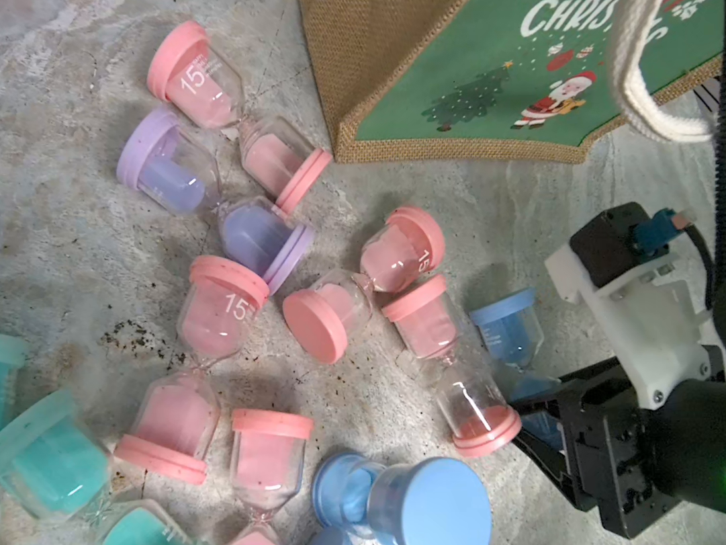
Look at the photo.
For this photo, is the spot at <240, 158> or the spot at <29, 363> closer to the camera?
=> The spot at <29, 363>.
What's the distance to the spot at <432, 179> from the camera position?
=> Approximately 355mm.
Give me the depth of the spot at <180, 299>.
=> Approximately 245mm.
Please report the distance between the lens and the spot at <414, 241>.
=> Approximately 289mm.
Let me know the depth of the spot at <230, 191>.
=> Approximately 276mm.
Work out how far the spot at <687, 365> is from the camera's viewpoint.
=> Approximately 241mm.
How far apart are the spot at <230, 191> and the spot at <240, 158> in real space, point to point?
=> Approximately 22mm.
